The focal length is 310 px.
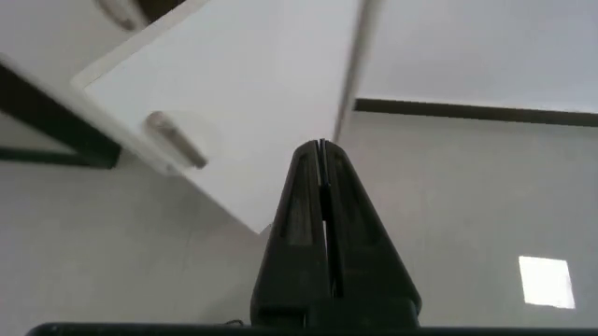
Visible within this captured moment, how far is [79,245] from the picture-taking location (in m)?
1.015

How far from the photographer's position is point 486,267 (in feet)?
3.136

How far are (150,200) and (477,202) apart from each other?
1.112 m

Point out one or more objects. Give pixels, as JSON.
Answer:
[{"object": "door handle", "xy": [172, 140]}]

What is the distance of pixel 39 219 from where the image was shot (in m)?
1.052

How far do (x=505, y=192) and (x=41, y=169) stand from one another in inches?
64.76

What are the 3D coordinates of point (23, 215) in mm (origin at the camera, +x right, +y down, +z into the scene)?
(-959, 167, 1062)

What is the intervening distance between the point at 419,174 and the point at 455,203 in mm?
149

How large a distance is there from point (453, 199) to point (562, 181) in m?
0.384

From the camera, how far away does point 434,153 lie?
1064 mm

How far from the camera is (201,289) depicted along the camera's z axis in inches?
37.83

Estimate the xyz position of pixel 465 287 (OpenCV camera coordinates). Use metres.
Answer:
(0.525, 0.373, 0.943)

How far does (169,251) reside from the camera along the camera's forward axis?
997mm

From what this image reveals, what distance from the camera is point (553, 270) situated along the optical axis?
951 millimetres

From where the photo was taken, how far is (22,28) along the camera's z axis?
404 millimetres
